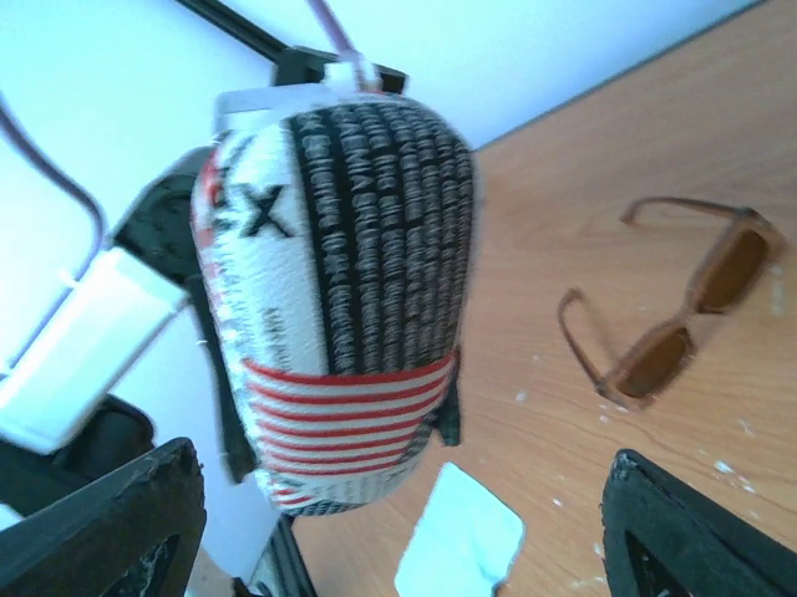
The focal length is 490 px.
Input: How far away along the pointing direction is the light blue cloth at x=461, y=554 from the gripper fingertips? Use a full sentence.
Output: Counting only the direction the gripper points, the light blue cloth at x=461, y=554 is ahead of the jaw tips by 0.199 m.
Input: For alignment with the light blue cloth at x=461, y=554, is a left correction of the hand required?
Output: No.
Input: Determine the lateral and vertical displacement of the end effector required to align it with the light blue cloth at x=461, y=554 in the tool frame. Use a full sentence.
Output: The gripper should go 0.051 m to the right and 0.320 m down.
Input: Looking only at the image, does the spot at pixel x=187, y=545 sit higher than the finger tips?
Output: No.
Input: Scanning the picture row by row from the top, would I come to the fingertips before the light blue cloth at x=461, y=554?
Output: Yes.
